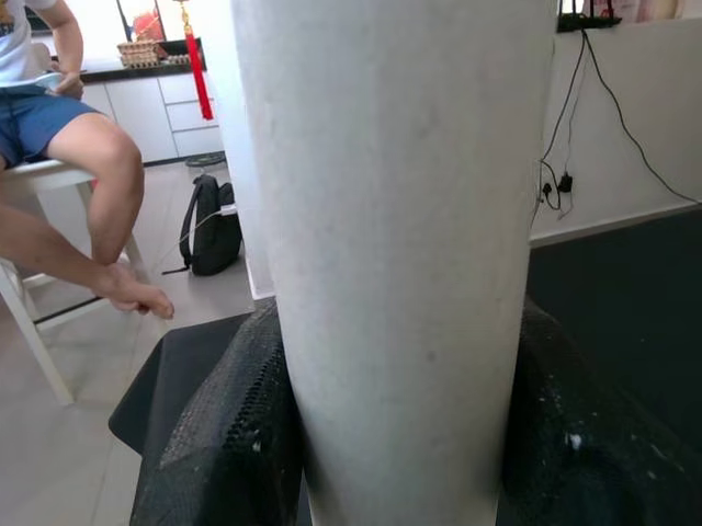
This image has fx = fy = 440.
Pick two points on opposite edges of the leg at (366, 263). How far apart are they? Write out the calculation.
Actual span ≈ 3.4 cm
Edges: (269, 263), (527, 263)
Span in pixels = 527 - 269 = 258 px
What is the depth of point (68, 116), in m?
0.971
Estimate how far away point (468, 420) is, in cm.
6.0
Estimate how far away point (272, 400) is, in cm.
6.2
